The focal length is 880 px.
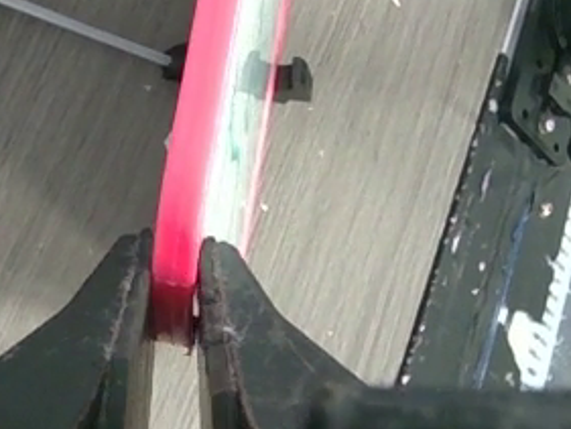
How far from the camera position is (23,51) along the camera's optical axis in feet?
1.130

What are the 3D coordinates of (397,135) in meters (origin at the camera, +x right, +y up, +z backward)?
(0.062, 0.046, -0.505)

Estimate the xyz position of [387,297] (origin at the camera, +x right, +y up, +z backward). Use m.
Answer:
(0.054, -0.045, -0.495)

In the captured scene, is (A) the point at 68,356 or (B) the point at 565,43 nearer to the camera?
(A) the point at 68,356

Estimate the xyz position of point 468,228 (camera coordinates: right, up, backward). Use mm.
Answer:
(108, -7, -546)

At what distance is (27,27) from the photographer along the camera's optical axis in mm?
346

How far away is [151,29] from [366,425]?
0.369 meters

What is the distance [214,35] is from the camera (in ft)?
0.416

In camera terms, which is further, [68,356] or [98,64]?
[98,64]

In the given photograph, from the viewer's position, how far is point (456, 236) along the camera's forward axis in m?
0.538

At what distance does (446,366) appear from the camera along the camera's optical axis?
0.526 meters

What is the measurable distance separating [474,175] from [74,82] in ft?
0.920

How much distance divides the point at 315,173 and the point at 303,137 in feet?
0.067

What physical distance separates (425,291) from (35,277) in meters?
0.250

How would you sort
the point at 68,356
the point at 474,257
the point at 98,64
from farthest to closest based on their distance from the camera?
1. the point at 474,257
2. the point at 98,64
3. the point at 68,356

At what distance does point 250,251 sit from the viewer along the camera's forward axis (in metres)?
0.425

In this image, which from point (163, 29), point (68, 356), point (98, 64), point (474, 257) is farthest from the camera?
point (474, 257)

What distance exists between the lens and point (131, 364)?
0.100m

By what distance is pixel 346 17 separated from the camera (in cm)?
48.0

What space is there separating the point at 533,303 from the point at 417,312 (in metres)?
0.110

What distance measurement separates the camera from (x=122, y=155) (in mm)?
377

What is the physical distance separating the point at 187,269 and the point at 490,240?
456 millimetres
